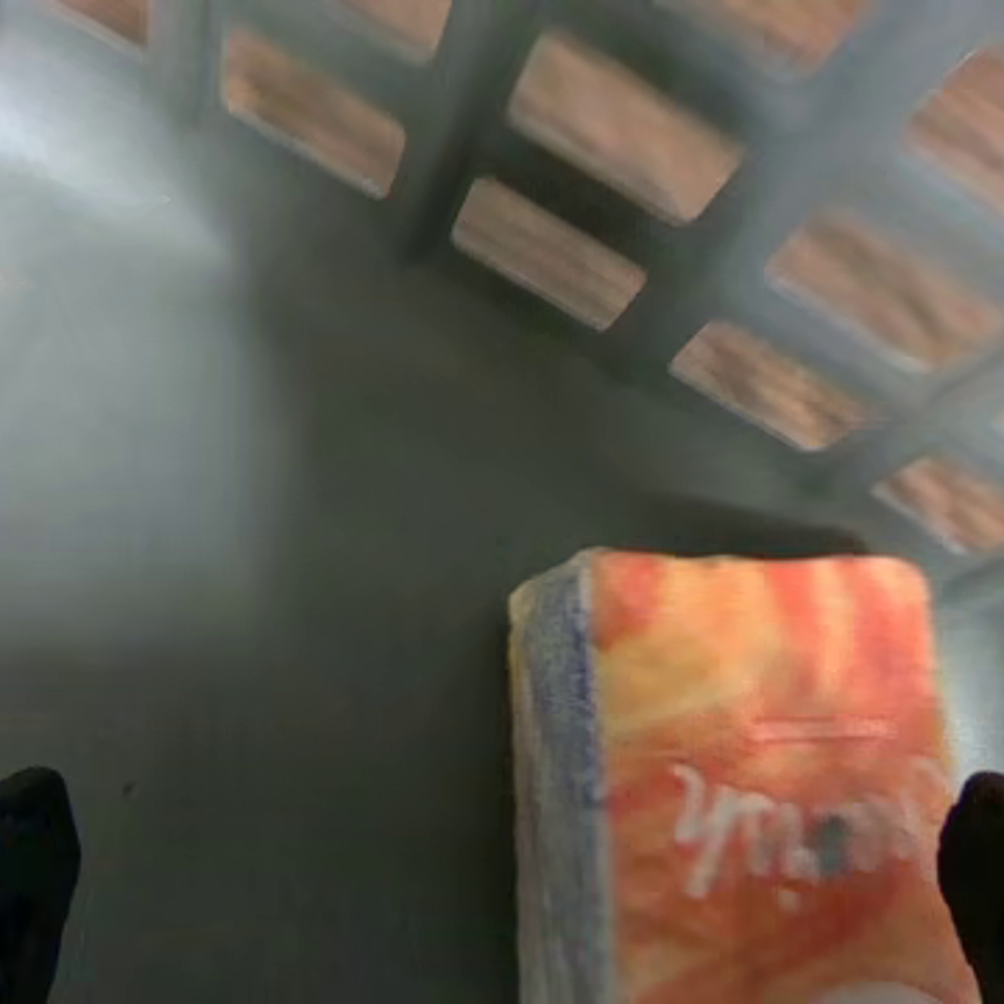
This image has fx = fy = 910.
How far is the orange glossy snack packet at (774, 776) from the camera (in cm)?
11.0
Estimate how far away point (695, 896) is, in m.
0.095
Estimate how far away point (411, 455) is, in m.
0.129
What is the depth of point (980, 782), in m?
0.092
